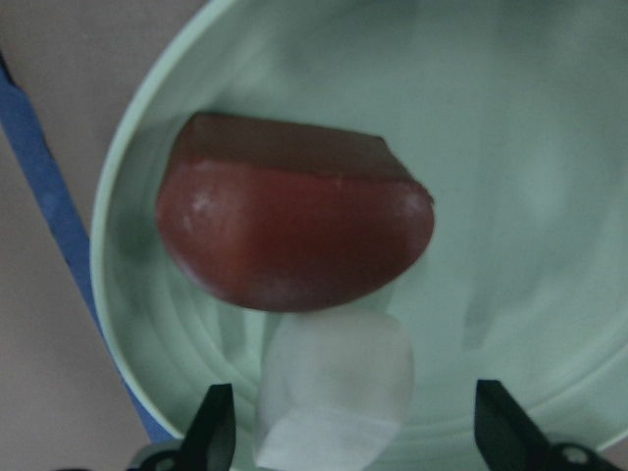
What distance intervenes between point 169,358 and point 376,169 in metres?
0.092

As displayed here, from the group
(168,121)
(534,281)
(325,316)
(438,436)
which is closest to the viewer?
(168,121)

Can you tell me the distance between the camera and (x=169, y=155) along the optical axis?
4.71 inches

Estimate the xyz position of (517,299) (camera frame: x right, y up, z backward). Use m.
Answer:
(0.078, -0.026, -0.183)

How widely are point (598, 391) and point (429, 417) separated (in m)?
0.070

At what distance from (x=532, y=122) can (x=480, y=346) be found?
99 mm

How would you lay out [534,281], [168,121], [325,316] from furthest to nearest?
1. [534,281]
2. [325,316]
3. [168,121]

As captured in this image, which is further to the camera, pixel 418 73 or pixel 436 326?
pixel 436 326

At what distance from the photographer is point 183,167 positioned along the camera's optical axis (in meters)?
0.110

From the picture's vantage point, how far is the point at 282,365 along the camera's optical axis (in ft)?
0.497

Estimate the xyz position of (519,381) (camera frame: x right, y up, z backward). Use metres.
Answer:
(0.084, -0.062, -0.195)

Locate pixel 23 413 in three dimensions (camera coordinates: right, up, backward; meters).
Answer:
(-0.131, -0.078, -0.200)

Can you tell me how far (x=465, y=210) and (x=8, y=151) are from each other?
0.483ft

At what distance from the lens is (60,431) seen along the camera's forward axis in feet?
0.686

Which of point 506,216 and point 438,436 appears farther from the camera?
point 438,436

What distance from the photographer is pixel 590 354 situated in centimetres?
18.7

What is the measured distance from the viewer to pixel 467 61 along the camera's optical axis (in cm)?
12.8

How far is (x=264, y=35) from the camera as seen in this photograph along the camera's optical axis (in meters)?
0.110

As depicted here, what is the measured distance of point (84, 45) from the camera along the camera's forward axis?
0.413 ft

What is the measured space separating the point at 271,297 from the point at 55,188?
0.266ft

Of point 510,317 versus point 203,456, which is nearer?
point 203,456

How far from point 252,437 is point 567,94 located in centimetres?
15.9

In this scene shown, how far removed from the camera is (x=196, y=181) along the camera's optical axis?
109mm
